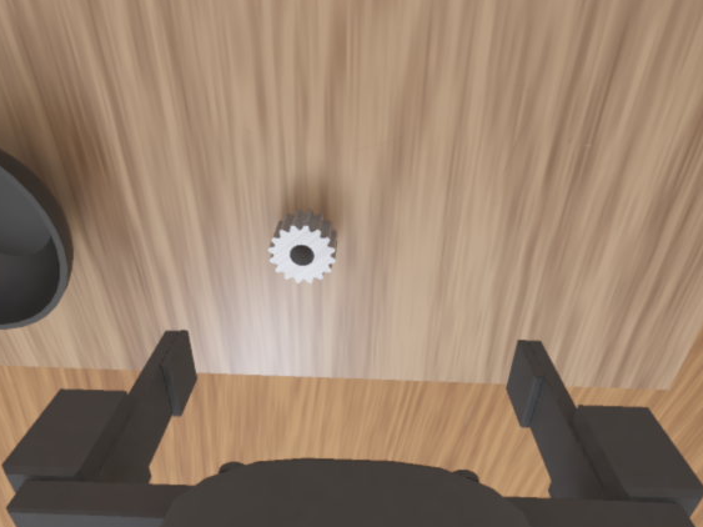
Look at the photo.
Input: how much behind pixel (x=536, y=31) is pixel (x=200, y=384)
(Unit: mm) Just the number.
Output: 103
Input: Is pixel (x=385, y=159) more distant from the camera than 100 mm?
Output: Yes.
Input: What is the depth value of the bowl @ (x=0, y=239)? (Unit: mm) Just the number.
Output: 224
Input: What depth does the camera see the gear @ (x=302, y=256) at? (Unit: mm) Just the number.
Output: 218
Input: Please tell me the depth of pixel (x=672, y=357) as seen from the camera. (Unit: mm) Just the number.
Output: 254
Input: Could you tell me how far apart pixel (x=200, y=384) and pixel (x=20, y=179) really are? (Unit: mm) Just the number.
Output: 150
Input: If you stretched a string from the gear @ (x=302, y=256) straight to the bowl @ (x=0, y=239), how long would it be? (Unit: mm) Just the number.
Output: 149
